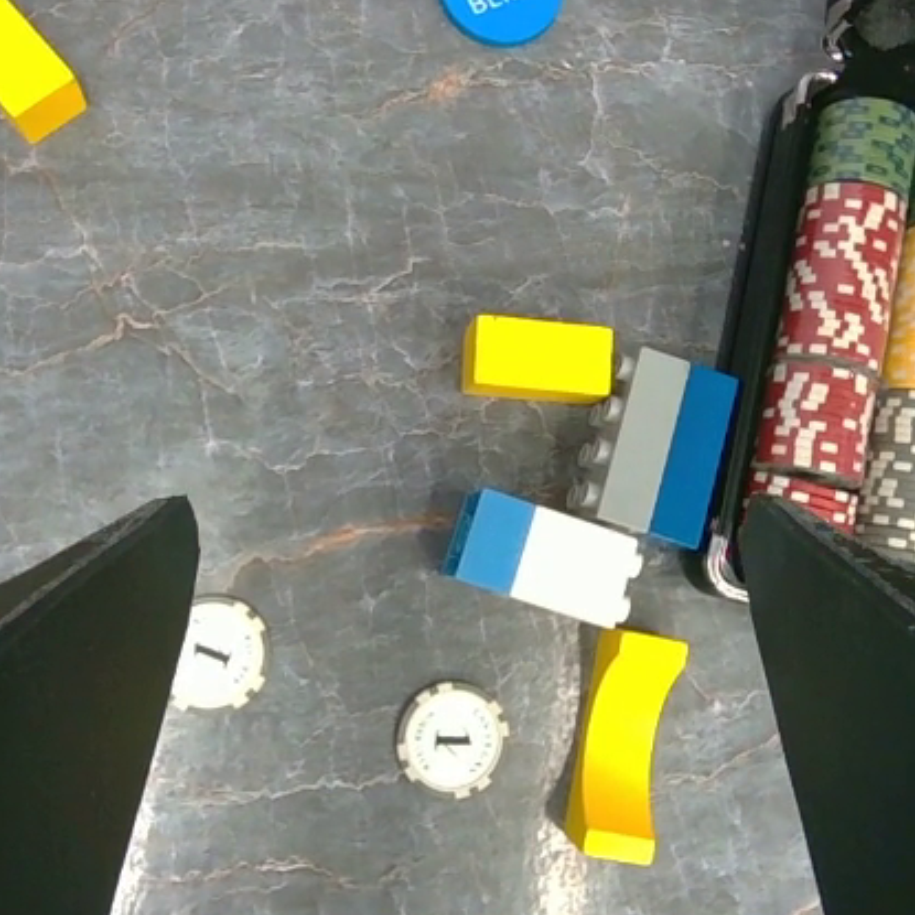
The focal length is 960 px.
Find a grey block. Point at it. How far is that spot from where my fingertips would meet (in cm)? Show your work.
Where the fingertips would meet: pixel (467, 519), depth ≈ 14.9 cm
Grey block: pixel (625, 457), depth ≈ 33.3 cm
Forward = object depth - fingertip depth = 33.3 - 14.9 = 18.4 cm
Right of the fingertips ≈ 5.2 cm
Down from the fingertips ≈ 0.1 cm
Distance = √(forward² + right² + down²) = √(18.4² + 5.2² + 0.1²) = 19.1 cm
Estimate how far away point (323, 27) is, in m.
0.37
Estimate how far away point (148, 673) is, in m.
0.13
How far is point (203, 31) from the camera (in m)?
0.36
